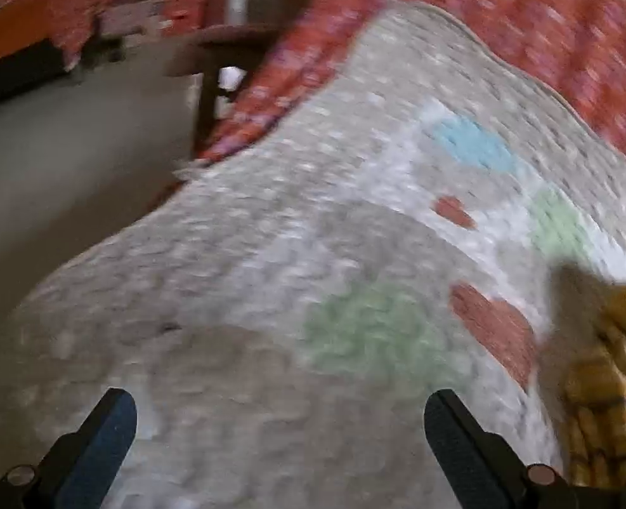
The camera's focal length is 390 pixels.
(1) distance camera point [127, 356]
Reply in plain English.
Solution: About 0.177 metres.
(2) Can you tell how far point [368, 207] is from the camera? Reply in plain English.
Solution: It's 0.322 metres away.
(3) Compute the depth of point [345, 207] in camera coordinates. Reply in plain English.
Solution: Somewhere near 0.315 metres.
